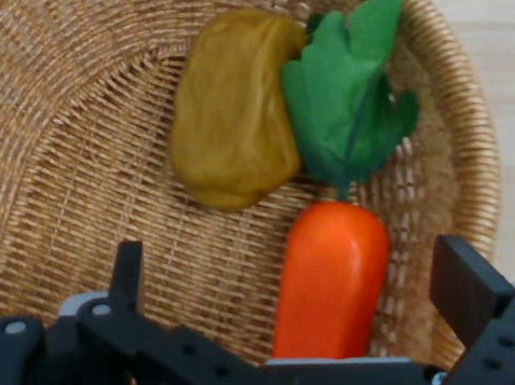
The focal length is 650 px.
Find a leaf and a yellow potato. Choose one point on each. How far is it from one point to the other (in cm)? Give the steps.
Leaf: at (349, 125), depth ~ 27.5 cm
Yellow potato: at (234, 152), depth ~ 27.9 cm
Difference in the image plane ~ 4.9 cm
Depth difference = 27.9 - 27.5 = 0.4 cm
Straight-line distance = sqrt(difference in the image plane**2 + depth difference**2) = sqrt(4.9**2 + 0.4**2) = 4.9 cm
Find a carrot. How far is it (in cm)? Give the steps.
Location: (337, 251)
Opposite edges: (281, 276), (380, 289)
Apparent span = sqrt((380 - 281)**2 + (289 - 276)**2) = 100 px
True span ~ 4.0 cm
Distance = focal length * true span / apparent span = 650 * 4.0 / 100 = 26.0 cm
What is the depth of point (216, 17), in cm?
30.2
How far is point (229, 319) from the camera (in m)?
0.315
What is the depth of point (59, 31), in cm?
34.8
